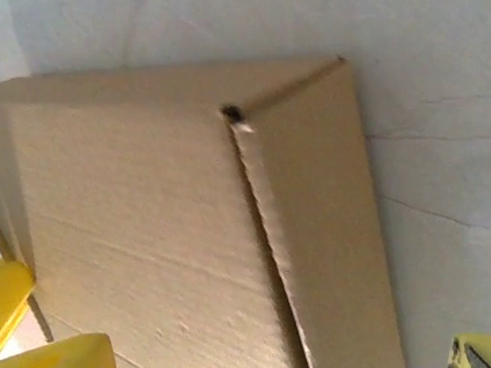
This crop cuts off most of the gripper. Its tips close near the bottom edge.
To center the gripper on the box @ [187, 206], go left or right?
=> left
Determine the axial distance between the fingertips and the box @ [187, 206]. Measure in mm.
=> 55 mm
